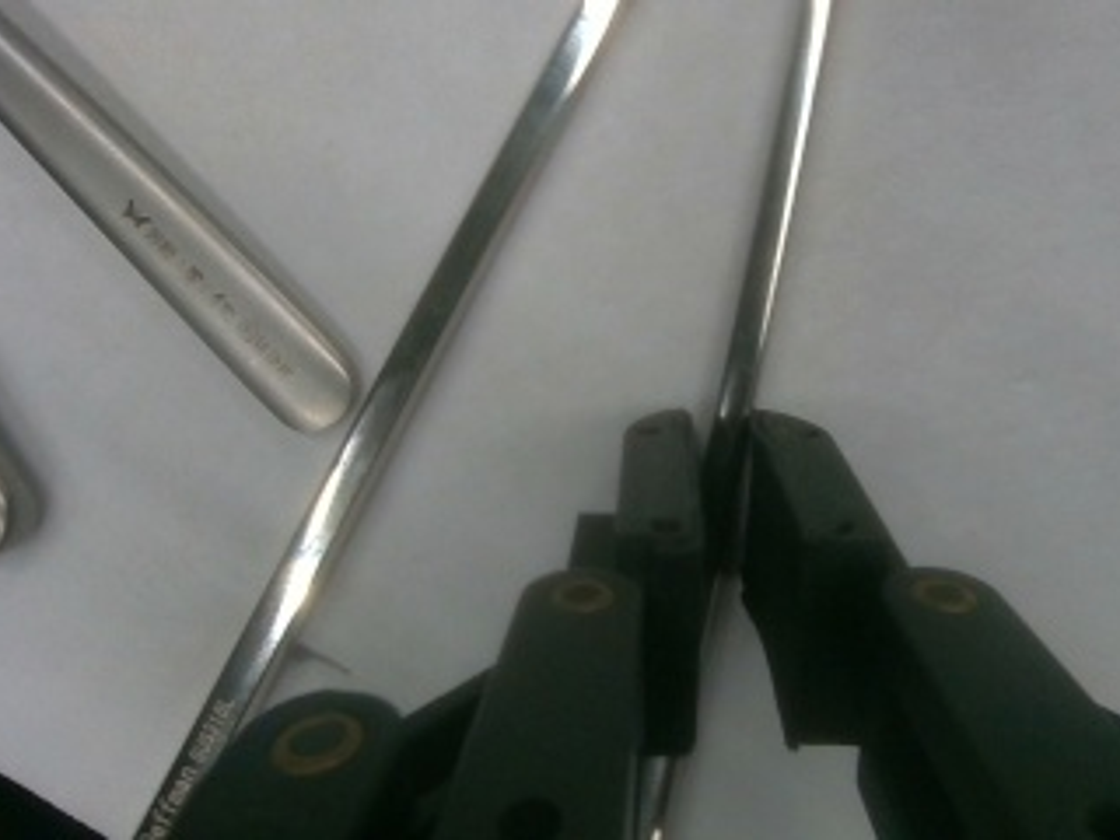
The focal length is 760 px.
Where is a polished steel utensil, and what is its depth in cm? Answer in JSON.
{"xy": [281, 355], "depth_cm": 10.5}
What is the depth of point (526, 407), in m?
0.108
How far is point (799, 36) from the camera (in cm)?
10.0
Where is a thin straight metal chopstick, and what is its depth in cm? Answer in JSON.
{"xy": [271, 631], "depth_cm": 11.4}
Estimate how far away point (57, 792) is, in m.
0.118
